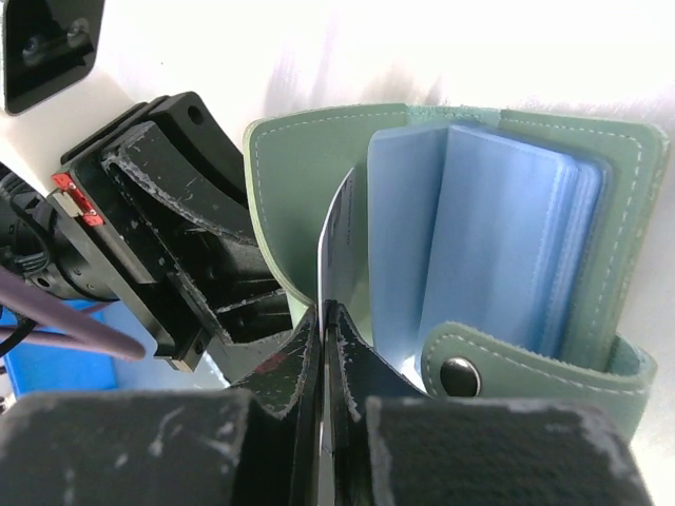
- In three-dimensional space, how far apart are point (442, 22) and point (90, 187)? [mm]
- About 128 millimetres.
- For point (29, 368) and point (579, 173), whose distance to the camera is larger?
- Point (29, 368).
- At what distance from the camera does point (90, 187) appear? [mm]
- About 130 millimetres.
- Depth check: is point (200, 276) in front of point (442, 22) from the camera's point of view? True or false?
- False.
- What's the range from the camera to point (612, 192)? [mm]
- About 91 millimetres.
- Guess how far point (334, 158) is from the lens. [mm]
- About 132 millimetres.
